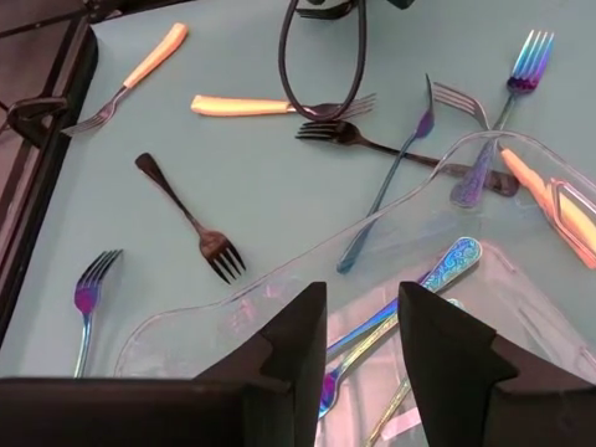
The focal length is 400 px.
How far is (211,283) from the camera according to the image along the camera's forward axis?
33.8 cm

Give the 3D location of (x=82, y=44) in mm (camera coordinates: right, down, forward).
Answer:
(-283, -237, 548)

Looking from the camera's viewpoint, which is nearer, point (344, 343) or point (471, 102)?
point (344, 343)

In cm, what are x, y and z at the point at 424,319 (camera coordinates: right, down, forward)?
(2.6, 2.0, 8.2)

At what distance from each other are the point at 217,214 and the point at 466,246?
216 millimetres

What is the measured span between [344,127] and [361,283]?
0.499ft

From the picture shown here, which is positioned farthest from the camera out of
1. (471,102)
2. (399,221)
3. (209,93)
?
(209,93)

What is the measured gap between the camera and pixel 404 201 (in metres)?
0.32

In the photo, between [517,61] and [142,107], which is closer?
[517,61]

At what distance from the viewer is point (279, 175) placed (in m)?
0.38

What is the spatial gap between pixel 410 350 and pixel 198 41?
513 millimetres

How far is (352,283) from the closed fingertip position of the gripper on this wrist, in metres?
0.20

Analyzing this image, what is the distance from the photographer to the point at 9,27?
266.4 cm

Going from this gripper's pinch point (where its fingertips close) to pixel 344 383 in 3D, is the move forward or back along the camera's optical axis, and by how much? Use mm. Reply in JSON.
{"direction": "forward", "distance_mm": 160}

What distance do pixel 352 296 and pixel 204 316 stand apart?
12.0 centimetres

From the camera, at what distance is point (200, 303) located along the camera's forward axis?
33.2 centimetres

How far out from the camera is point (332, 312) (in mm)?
297

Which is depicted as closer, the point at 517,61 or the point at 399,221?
the point at 399,221

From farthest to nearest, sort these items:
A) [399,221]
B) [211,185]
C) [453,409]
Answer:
[211,185], [399,221], [453,409]

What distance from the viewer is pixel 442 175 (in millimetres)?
326

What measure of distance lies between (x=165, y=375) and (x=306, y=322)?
0.27 metres

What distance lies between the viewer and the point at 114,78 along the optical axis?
0.52 meters

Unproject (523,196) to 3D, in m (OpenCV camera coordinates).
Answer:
(0.173, -0.021, 0.297)

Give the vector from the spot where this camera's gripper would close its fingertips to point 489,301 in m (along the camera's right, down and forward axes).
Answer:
(0.115, 0.033, 0.159)

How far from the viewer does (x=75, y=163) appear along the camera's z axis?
18.19 inches

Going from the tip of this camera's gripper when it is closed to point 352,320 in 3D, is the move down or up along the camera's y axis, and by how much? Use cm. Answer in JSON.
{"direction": "down", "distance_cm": 5.0}

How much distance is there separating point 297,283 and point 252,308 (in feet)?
0.13
